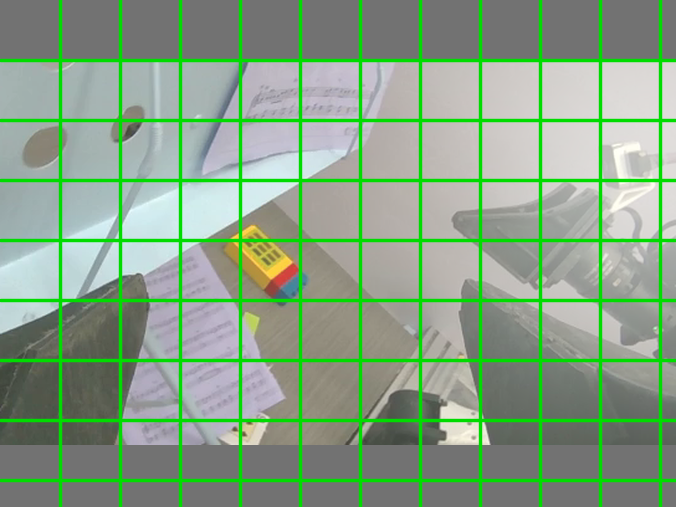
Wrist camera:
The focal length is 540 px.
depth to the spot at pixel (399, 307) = 1030 millimetres.
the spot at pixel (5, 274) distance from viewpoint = 228 millimetres.
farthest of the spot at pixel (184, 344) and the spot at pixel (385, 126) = The spot at pixel (385, 126).
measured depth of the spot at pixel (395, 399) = 729 millimetres.
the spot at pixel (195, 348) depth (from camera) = 746 millimetres.
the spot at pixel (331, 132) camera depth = 432 millimetres.
